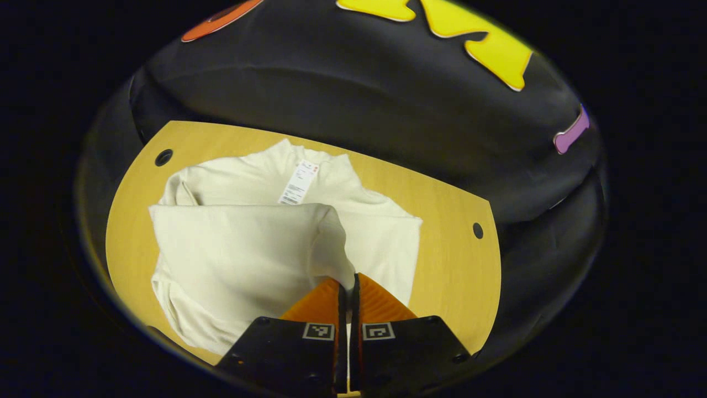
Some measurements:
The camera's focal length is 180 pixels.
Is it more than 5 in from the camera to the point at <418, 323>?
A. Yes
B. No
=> B.
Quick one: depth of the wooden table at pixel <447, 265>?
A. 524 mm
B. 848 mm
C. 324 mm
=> C.
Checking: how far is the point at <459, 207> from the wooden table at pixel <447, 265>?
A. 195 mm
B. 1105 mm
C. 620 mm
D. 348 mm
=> A.
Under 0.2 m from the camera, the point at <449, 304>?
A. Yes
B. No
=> B.
